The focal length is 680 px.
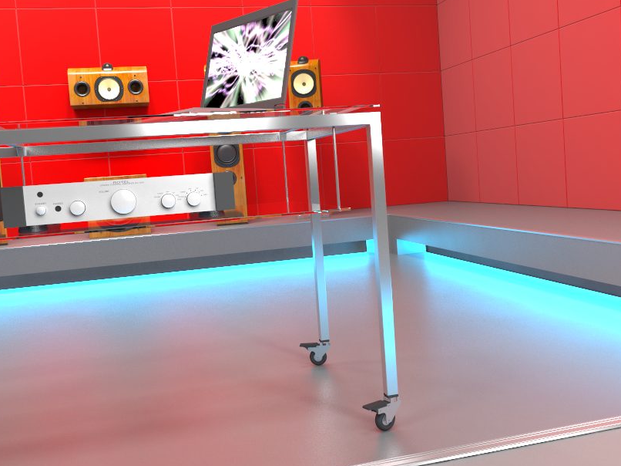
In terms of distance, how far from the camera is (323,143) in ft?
16.5

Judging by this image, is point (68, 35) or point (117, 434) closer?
point (117, 434)

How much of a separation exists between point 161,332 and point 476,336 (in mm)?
1154

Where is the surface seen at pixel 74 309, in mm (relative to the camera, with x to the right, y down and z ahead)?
(-1089, 353, 3166)

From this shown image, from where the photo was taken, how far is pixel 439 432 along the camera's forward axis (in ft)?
4.73

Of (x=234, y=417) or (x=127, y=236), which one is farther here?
(x=127, y=236)

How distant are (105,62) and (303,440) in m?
3.78

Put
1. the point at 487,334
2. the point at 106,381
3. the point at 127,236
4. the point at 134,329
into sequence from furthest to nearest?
the point at 127,236 → the point at 134,329 → the point at 487,334 → the point at 106,381

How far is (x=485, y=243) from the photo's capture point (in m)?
3.18

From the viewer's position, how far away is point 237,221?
14.3 feet

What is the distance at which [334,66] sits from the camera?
197 inches

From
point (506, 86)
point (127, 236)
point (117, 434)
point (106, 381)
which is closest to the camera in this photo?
point (117, 434)

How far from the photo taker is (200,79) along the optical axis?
476 centimetres

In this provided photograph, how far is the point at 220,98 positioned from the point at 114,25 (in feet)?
10.5

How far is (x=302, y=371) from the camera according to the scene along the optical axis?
6.38ft

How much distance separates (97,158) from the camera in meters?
4.62

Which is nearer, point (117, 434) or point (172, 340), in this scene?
point (117, 434)

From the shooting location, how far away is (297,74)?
4.61 metres

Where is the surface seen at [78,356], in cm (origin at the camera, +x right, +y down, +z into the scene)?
(-78, 41, 230)

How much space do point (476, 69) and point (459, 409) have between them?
3.57m

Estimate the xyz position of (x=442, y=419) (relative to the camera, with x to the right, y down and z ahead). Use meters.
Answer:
(0.29, 0.41, 1.51)

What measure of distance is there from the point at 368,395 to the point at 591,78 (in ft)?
8.43

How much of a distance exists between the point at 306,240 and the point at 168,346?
1964mm
